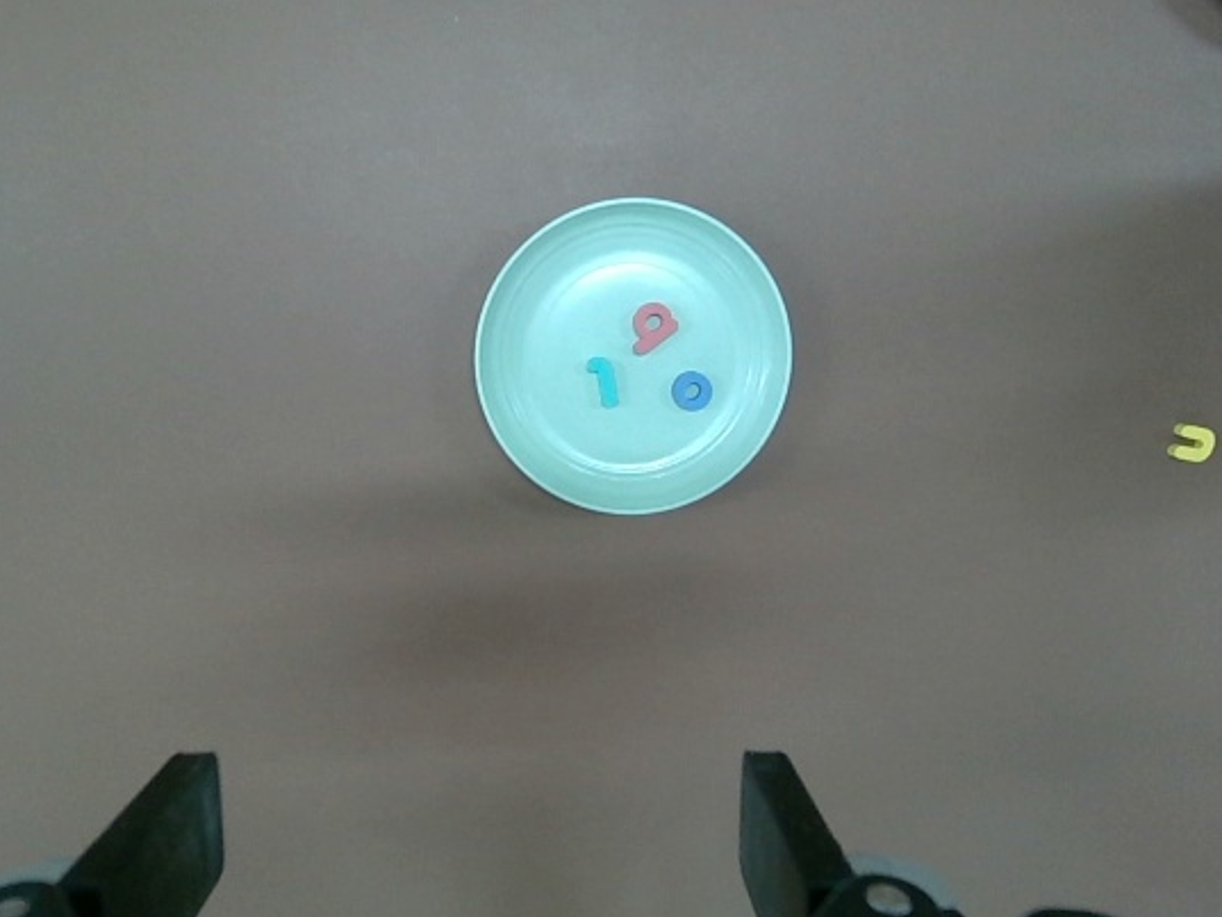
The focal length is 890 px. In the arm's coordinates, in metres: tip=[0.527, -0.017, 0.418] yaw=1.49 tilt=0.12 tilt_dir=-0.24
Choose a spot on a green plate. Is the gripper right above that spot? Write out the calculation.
Green plate: pixel (545, 267)
Going straight down, the gripper lands at: (535, 405)
Error right in the image ≈ 0.008 m
Error up in the image ≈ 0.087 m
Image right, in the arm's axes = (cos(yaw), sin(yaw)) = (cos(1.49), sin(1.49)) = (0.081, 0.997)
Image up, in the arm's axes = (-sin(yaw), cos(yaw)) = (-0.997, 0.081)
Move = error right × image right + error up × image up = 0.008 × (0.081, 0.997) + 0.087 × (-0.997, 0.081) = (-0.086, 0.015) m
Target = tip + move = (0.527, -0.017) + (-0.086, 0.015) = (0.441, -0.002) m
Length of the move = √((-0.086)² + 0.015²) = 0.087 m
Lined up (within 0.02 m)? 0.087 ≥ 0.02, so no
